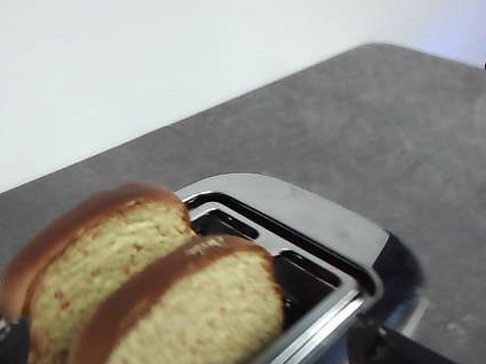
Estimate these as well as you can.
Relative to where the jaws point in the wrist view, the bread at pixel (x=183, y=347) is 4.7 centimetres down.
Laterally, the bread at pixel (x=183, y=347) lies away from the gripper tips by 0.3 centimetres left.
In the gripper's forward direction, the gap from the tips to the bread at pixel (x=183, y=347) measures 6.6 centimetres.
